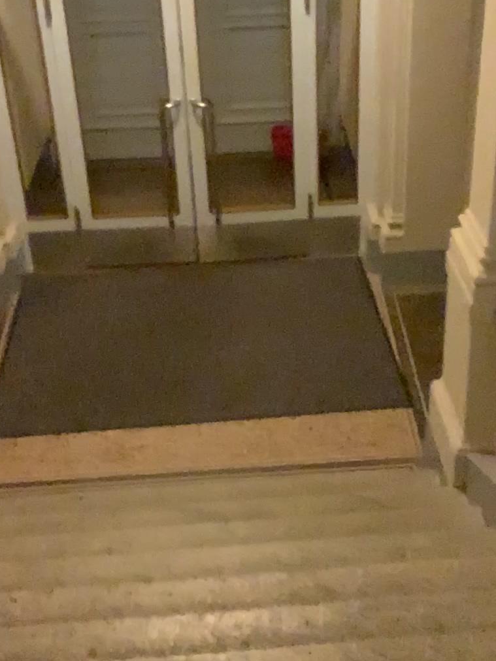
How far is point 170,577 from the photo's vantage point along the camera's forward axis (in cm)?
397

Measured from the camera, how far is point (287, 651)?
3.24 meters

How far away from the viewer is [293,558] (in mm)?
4148

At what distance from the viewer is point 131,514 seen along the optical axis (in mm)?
4860

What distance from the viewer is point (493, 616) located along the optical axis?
3.36 metres
